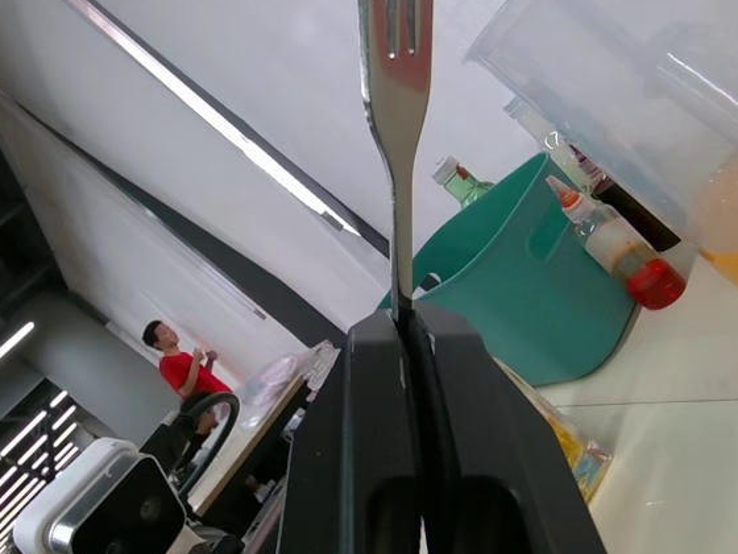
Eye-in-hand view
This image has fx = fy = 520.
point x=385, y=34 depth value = 8 cm
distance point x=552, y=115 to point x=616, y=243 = 15 cm
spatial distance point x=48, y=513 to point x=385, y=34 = 19 cm
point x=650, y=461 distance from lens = 34 cm
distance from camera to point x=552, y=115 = 36 cm
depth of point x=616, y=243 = 45 cm
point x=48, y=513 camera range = 17 cm
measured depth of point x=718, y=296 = 41 cm
